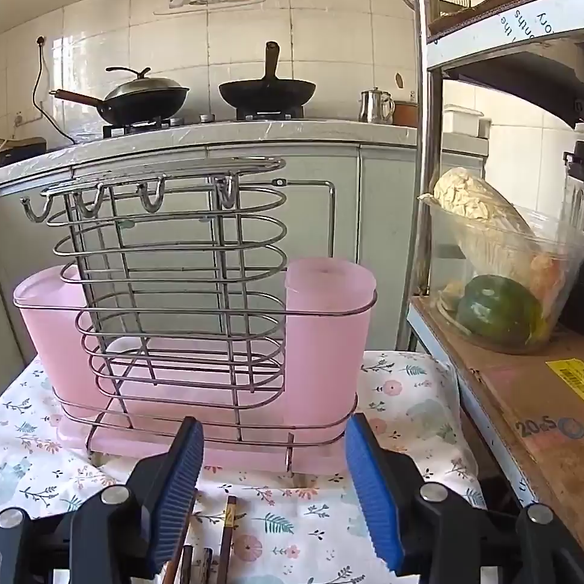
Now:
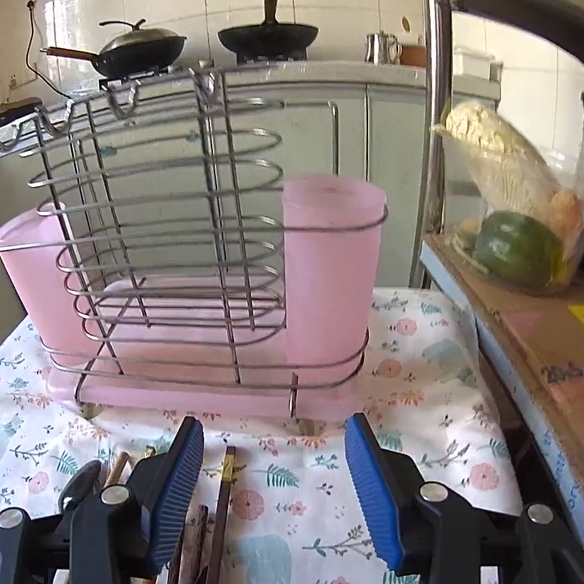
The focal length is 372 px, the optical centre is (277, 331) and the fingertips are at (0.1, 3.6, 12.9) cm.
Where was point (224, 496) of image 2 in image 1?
[226, 540]
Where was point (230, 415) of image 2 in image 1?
[230, 468]
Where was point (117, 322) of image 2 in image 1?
[126, 379]
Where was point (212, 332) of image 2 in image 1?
[217, 392]
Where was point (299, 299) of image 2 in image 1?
[297, 368]
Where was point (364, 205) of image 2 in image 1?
[356, 289]
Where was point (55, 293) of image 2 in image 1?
[71, 351]
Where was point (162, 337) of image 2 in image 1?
[170, 396]
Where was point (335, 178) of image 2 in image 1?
[333, 260]
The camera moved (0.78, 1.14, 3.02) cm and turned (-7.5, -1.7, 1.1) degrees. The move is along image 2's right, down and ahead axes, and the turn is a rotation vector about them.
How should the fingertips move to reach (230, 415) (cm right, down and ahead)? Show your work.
In image 1: (230, 468)
Lens distortion: small
With the camera's turn undone = (230, 468) rotated by (7.5, 1.7, -1.1) degrees = (245, 415)
Parallax in x = 245 - 230 = 15 px
Pixels from centre = 245 - 277 = -32 px
Depth = (focal length · move right - pixels from centre · move ahead) / parallax = (372 · 0.78 - (-32) · 3.02) / 15 = (290.16 - (-96.64)) / 15 = 386.8 / 15 = 25.8 cm
Right of the camera ≈ -3.4 cm
Down from the camera ≈ 5.9 cm
Offset = (right, down, depth) - fingertips = (-3.4, 5.9, 25.8) - (0.1, 3.6, 12.9) = (-3.5, 2.3, 12.9) cm
Is that point where the fingertips would close? no
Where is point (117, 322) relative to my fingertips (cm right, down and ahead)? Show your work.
In image 1: (126, 379)
Lens distortion: small
With the camera's turn undone = (126, 379) rotated by (7.5, 1.7, -1.1) degrees = (140, 332)
Parallax in x = 140 - 117 = 23 px
Pixels from centre = 140 - 277 = -137 px
Depth = (focal length · move right - pixels from centre · move ahead) / parallax = (372 · 0.78 - (-137) · 3.02) / 23 = (290.16 - (-413.74)) / 23 = 703.9 / 23 = 30.6 cm
Right of the camera ≈ -14.1 cm
Down from the camera ≈ -0.9 cm
Offset = (right, down, depth) - fingertips = (-14.1, -0.9, 30.6) - (0.1, 3.6, 12.9) = (-14.2, -4.5, 17.7) cm
Is that point where the fingertips would close? no
